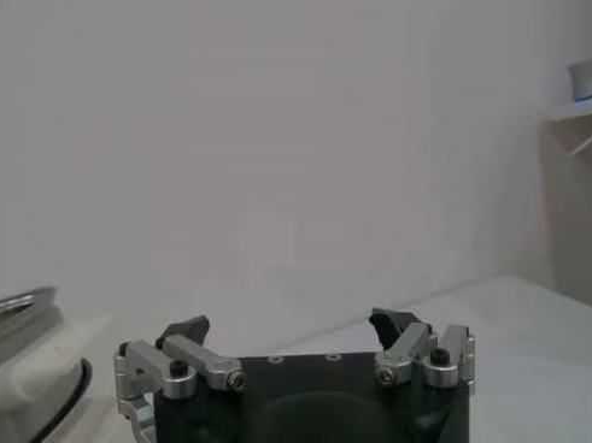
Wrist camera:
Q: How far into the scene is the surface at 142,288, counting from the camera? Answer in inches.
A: 23 inches.
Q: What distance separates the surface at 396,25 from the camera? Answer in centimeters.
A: 54 centimeters.
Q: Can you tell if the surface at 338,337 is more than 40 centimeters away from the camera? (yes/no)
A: Yes.
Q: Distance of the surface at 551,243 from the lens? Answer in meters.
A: 0.61 meters.
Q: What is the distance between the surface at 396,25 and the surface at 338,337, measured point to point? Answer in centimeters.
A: 44 centimeters.
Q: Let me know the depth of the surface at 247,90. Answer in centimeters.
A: 54 centimeters.
